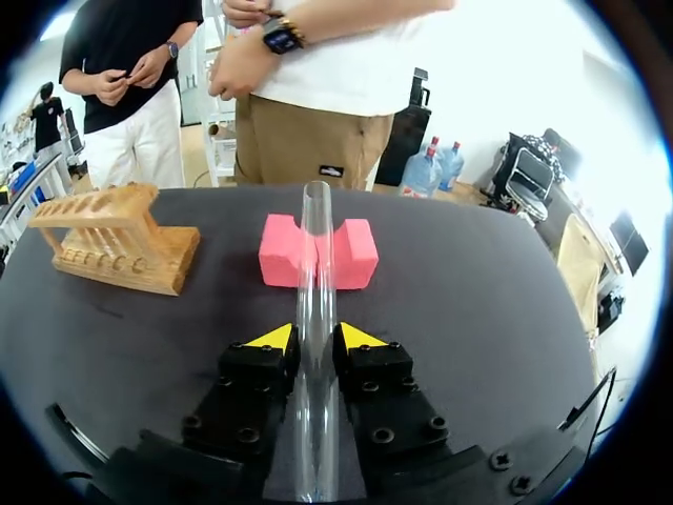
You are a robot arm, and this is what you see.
Which has the lower depth value, the spot at (411, 336) or the spot at (492, 228)?
The spot at (411, 336).
I want the one farther from the camera, the spot at (430, 163) or the spot at (199, 334).
The spot at (430, 163).
how far is the pink foam block at (358, 254) from the spot at (492, 228) in real life
26.1 centimetres.
Does the spot at (251, 352) appear closer to the camera than the pink foam block at (358, 254) in this picture? (yes/no)
Yes.
camera to the spot at (430, 69) distance pls
115.2 centimetres.
what is distance of the spot at (154, 282) to the camera
14.1 centimetres.
